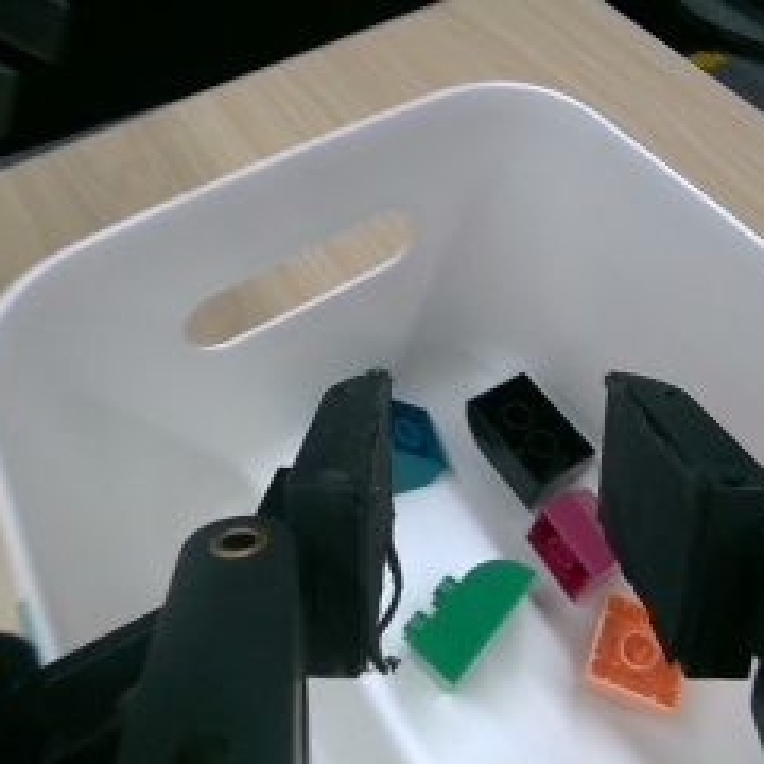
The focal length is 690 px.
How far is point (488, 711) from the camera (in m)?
0.249
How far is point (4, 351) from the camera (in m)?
0.163
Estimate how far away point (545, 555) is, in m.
0.271
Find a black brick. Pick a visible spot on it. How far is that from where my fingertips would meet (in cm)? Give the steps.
Where the fingertips would meet: at (492, 421), depth ≈ 11.2 cm
Black brick: at (530, 434), depth ≈ 28.3 cm
Ahead = object depth - fingertip depth = 28.3 - 11.2 = 17.1 cm
Right of the fingertips ≈ 2.9 cm
Down from the fingertips ≈ 1.5 cm
Distance = √(ahead² + right² + down²) = √(17.1² + 2.9² + 1.5²) = 17.4 cm
